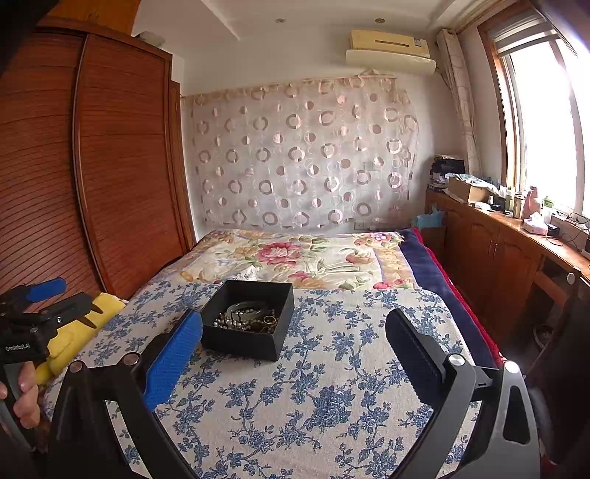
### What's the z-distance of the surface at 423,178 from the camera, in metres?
1.912m

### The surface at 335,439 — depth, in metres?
0.179m

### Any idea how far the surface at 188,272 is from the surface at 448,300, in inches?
47.2in

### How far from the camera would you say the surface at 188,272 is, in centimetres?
105.1cm

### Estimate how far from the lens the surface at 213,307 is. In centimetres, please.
35.7cm

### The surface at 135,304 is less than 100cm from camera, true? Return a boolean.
true

